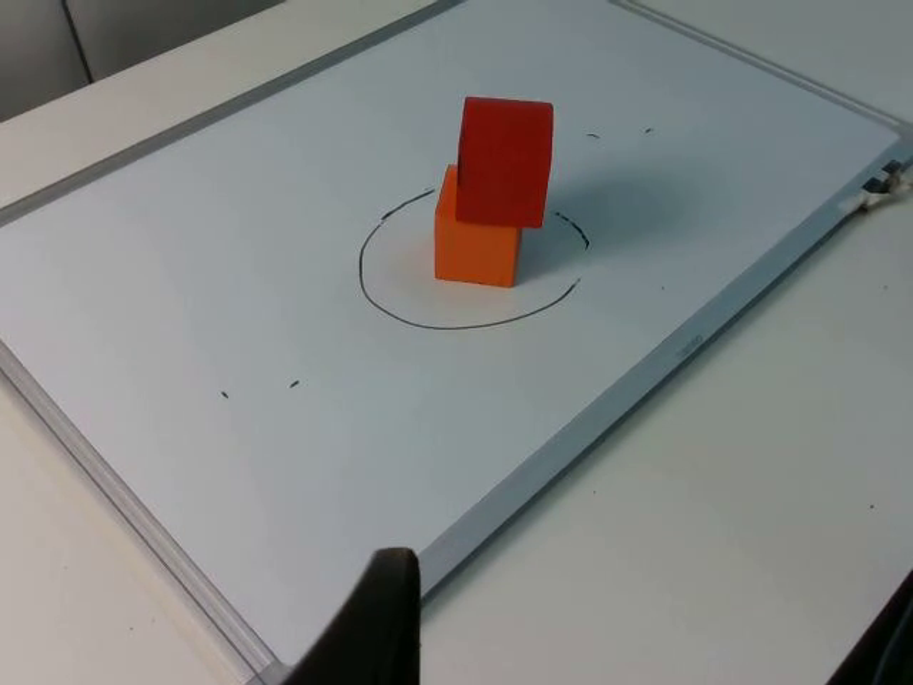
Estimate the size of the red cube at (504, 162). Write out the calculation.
Real span ~ 6.8 cm
Endpoints: (500, 225), (509, 99)
Apparent span = sqrt((509 - 500)**2 + (225 - 99)**2) = 126 px
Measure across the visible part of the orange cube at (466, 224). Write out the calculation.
Real span ~ 4.9 cm
Endpoints: (435, 221), (520, 231)
Apparent span = sqrt((520 - 435)**2 + (231 - 221)**2) = 86 px
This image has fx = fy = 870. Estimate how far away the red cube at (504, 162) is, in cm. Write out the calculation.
Depth = focal length * real span / apparent span = 870 * 6.8 / 126 = 47.0 cm
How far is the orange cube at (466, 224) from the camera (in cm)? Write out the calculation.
Depth = focal length * real span / apparent span = 870 * 4.9 / 86 = 49.6 cm
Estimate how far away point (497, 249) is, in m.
0.510
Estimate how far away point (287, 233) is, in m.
0.565
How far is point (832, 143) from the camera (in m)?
0.636
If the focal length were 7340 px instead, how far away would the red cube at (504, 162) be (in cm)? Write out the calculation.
Depth = focal length * real span / apparent span = 7340 * 6.8 / 126 = 396.1 cm
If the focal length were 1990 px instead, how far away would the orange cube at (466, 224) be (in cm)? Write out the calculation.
Depth = focal length * real span / apparent span = 1990 * 4.9 / 86 = 113.4 cm
